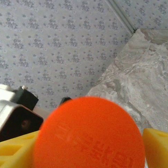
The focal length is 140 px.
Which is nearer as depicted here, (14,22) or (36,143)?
(36,143)

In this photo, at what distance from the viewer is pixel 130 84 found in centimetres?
58.9

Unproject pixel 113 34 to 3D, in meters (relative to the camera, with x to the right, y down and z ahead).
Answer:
(0.177, -0.293, 0.795)

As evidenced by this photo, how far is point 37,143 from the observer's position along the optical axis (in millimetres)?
66

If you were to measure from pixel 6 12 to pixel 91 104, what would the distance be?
2.246 ft

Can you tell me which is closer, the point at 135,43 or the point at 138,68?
the point at 138,68

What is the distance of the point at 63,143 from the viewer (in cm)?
6.2

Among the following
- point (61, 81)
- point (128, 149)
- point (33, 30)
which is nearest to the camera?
point (128, 149)

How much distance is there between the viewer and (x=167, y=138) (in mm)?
70

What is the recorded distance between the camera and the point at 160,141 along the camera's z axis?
6.8cm

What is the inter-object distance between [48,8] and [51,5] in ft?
0.068

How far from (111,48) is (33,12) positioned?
1.475ft

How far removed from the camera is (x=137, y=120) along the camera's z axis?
47.6 centimetres

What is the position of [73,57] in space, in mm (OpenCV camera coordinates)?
(-57, -145, 756)

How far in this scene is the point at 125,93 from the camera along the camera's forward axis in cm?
58.3

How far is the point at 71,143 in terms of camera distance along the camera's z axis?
0.201ft

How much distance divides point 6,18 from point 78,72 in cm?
41.1
